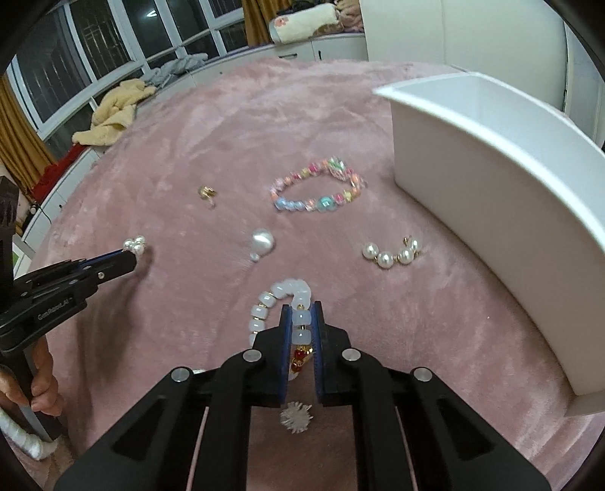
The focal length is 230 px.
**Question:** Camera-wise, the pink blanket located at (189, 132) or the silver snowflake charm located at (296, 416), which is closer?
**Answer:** the silver snowflake charm

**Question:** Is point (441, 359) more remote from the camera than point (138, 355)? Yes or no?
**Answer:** no

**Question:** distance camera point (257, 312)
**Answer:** approximately 6.2 inches

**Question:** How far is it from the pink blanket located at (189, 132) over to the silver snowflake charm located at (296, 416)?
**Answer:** approximately 15.3 inches

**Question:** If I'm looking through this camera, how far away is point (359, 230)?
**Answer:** approximately 7.0 inches

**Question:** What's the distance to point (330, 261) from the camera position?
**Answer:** approximately 6.6 inches

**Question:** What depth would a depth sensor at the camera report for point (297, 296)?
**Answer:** approximately 6.1 inches

